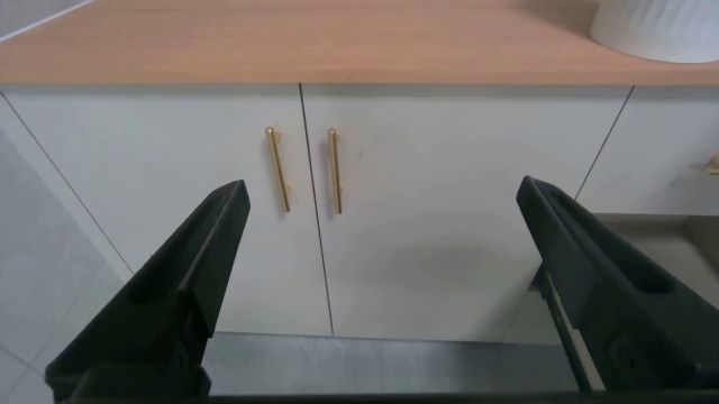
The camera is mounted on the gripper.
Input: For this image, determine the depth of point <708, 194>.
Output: Approx. 56.3 cm.
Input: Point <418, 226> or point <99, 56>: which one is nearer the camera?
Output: Point <99, 56>.
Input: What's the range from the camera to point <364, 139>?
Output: Approx. 49.2 cm.
